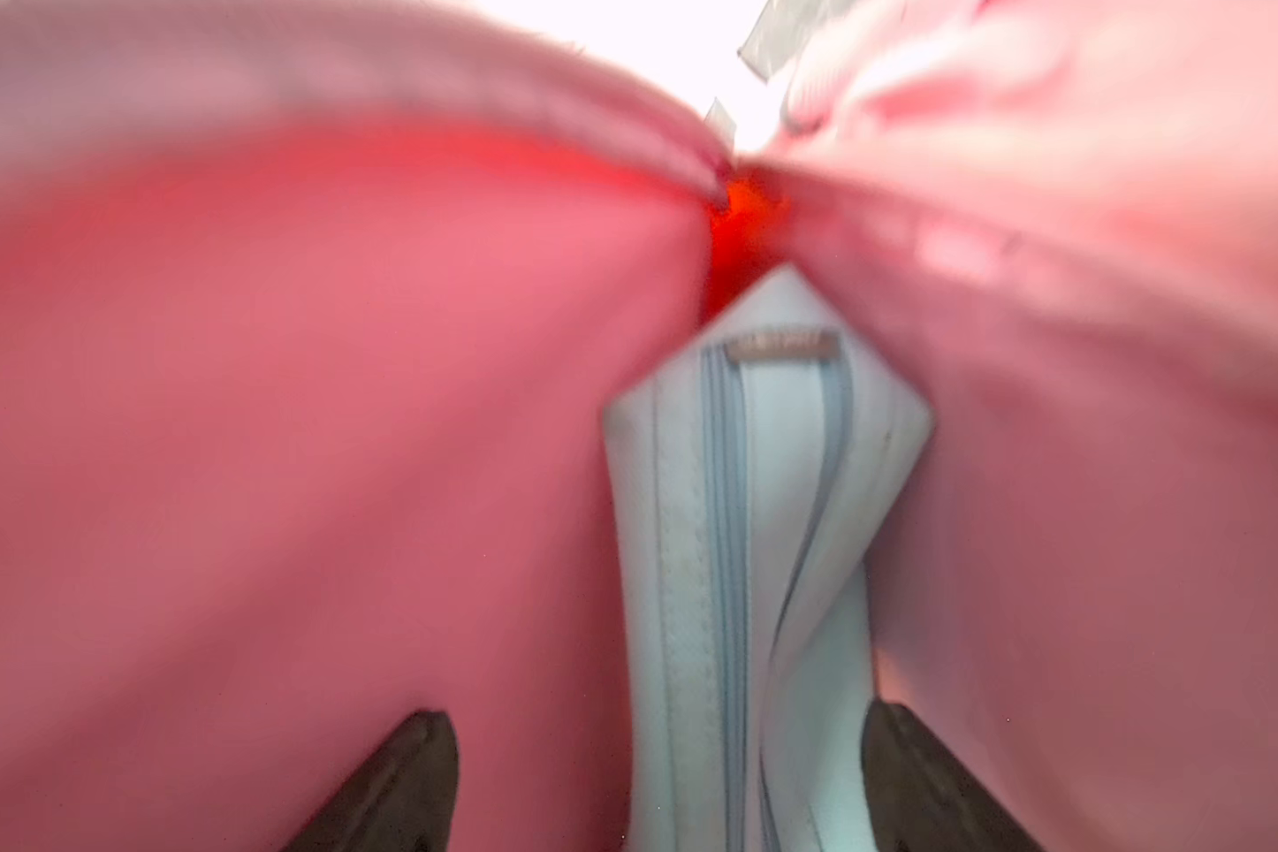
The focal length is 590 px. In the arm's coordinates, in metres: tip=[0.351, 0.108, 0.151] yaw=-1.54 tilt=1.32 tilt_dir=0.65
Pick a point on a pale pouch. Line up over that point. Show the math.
Pale pouch: at (743, 531)
Where the gripper would land: (737, 731)
Offset right in the picture ~ 0.008 m
Offset up in the picture ~ 0.030 m
Picture right, in the arm's axes = (cos(yaw), sin(yaw)) = (cos(-1.54), sin(-1.54)) = (0.031, -1.000)
Picture up, in the arm's axes = (-sin(yaw), cos(yaw)) = (1.000, 0.031)
Move = offset right * picture right + offset up * picture up = 0.008 * (0.031, -1.000) + 0.030 * (1.000, 0.031) = (0.030, -0.007) m
New position = tip + move = (0.351, 0.108) + (0.030, -0.007) = (0.381, 0.101) m
Length of the move = sqrt(0.030**2 + (-0.007)**2) = 0.031 m
Lined up before moving (within 0.02 m)? 0.031 >= 0.02, so no
